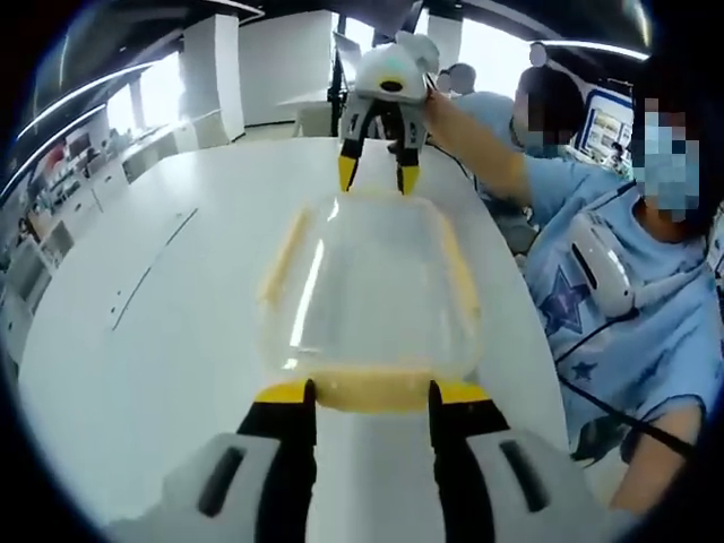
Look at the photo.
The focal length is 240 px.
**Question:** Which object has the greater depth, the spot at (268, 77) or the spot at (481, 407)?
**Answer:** The spot at (268, 77)

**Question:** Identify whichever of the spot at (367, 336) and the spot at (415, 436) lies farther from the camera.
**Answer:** The spot at (367, 336)

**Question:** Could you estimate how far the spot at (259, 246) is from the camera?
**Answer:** 301 millimeters

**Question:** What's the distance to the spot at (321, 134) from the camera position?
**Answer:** 2473 millimeters

